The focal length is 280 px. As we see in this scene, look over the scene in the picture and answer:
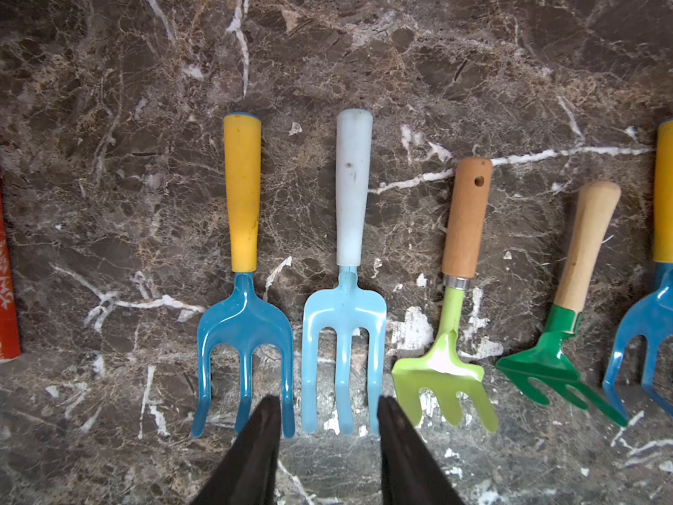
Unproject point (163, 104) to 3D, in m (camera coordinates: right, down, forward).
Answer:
(-0.128, -0.102, 0.204)

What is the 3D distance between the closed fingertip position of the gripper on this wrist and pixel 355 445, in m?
0.164

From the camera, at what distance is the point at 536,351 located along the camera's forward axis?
0.757 feet

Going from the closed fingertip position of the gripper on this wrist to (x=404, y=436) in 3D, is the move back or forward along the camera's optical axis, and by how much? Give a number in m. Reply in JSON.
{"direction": "back", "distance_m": 0.020}

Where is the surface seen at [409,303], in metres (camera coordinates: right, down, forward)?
(0.056, 0.038, 0.225)

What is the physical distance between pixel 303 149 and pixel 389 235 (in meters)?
0.090

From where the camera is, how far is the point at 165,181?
0.679ft

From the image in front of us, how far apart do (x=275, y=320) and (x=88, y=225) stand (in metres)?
0.154

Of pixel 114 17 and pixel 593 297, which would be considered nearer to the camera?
pixel 114 17

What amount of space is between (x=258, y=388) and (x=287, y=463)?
62 mm

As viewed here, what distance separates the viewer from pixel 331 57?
21.1 centimetres

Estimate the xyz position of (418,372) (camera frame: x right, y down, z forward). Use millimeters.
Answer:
(63, 88, 224)

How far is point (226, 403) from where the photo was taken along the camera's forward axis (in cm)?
21.9

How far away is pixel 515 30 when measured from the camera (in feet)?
0.721

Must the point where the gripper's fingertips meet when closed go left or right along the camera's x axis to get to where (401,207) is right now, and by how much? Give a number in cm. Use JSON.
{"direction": "right", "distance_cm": 5.2}

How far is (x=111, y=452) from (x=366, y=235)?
25.3 centimetres

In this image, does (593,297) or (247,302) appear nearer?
(247,302)

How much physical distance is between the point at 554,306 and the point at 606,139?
13.1cm

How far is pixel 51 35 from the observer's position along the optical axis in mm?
196

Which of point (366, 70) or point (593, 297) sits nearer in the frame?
point (366, 70)

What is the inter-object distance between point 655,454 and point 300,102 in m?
0.397

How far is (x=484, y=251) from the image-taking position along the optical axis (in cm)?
22.7

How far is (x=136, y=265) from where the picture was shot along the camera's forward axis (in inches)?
8.21

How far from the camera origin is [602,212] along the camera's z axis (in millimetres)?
206

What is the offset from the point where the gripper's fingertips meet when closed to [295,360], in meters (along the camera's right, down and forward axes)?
(-0.029, 0.028, 0.125)
